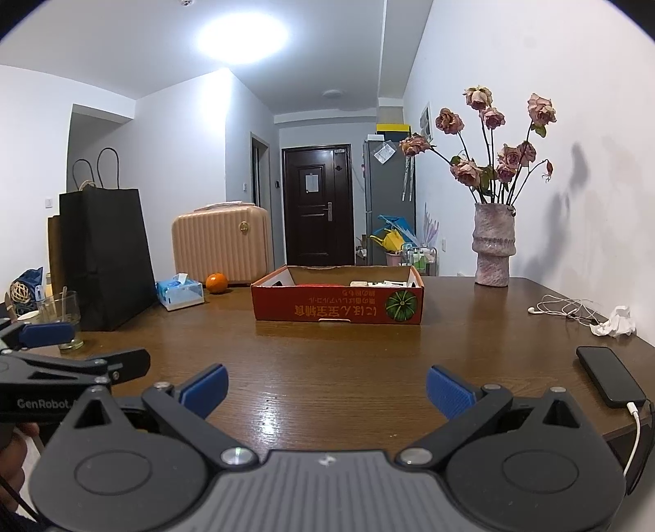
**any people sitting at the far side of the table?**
No, nobody there.

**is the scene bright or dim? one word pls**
Bright

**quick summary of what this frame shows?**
A gripper faces a brown table holding a red open box, a black bag, a small peach suitcase, tissues, an orange fruit and a vase of pink flowers, with a dark door in the background.

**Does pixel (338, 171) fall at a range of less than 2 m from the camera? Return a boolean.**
False

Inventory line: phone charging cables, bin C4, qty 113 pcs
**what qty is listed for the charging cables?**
113 pcs

